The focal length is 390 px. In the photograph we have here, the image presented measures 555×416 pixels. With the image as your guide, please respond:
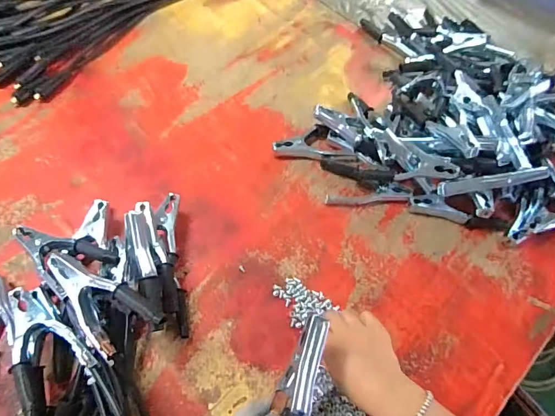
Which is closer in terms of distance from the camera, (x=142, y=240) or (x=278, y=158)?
(x=142, y=240)

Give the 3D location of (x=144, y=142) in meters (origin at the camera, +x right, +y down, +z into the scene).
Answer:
(-0.227, -0.113, 0.653)

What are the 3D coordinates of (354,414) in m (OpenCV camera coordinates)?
(0.090, 0.245, 0.476)

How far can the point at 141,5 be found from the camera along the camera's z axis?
846 mm

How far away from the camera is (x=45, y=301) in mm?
457

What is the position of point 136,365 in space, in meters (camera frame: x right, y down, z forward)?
(-0.176, 0.197, 0.478)

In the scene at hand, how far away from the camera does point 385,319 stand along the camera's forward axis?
0.55 metres

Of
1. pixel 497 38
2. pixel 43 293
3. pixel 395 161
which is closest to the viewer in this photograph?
pixel 43 293

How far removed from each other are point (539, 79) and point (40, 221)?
861 millimetres

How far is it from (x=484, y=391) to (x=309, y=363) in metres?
0.29

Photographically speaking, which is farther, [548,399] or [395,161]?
[548,399]

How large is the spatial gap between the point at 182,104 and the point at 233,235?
0.929ft

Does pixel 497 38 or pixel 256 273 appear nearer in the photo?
pixel 256 273

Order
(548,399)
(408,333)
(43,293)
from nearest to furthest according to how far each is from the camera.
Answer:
(43,293), (408,333), (548,399)

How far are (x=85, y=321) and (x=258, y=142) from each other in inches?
15.73

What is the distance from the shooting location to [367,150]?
66.6cm

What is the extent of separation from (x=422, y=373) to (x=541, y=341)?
0.18m

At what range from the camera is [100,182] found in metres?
0.60

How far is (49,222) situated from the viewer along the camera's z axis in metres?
0.56

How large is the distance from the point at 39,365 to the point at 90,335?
0.09 metres

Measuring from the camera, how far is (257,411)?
15.37 inches

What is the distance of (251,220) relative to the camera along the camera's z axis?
593mm

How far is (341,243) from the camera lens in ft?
1.95
